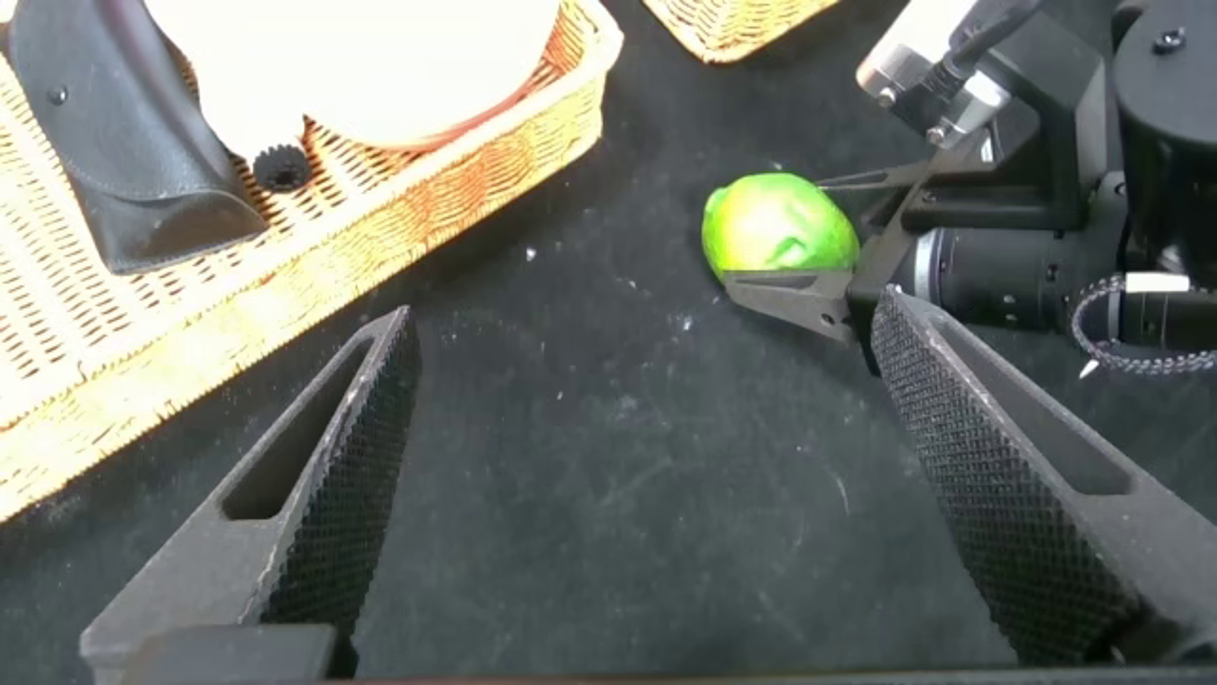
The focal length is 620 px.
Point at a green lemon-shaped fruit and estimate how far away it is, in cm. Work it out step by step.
Pixel: (774, 227)
Edge pixels: (701, 227), (847, 219)
Span in the image = sqrt((847 - 701)**2 + (227 - 219)**2) = 146 px
Real span ~ 7.0 cm
Distance from the camera = focal length * real span / span in the image = 620 * 7.0 / 146 = 29.7 cm
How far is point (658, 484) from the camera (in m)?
0.298
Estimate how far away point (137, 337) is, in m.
0.227
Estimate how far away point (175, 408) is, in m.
0.278
